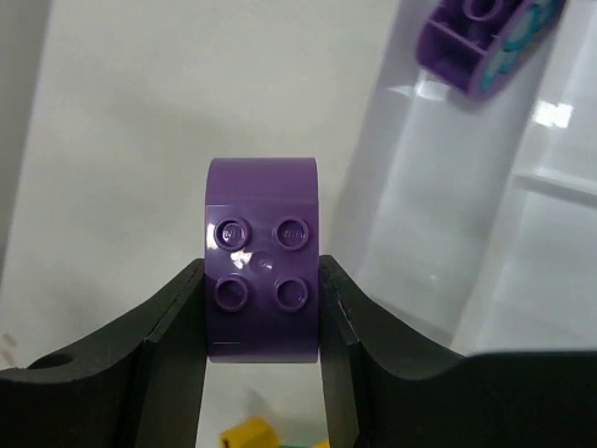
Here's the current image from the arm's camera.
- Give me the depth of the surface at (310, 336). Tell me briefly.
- Roughly 12.8 centimetres from the viewpoint.
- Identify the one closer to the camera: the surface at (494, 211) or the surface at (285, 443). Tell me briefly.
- It looks like the surface at (494, 211) is nearer.
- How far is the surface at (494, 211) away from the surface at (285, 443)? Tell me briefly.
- Best guess: 18.4 centimetres.
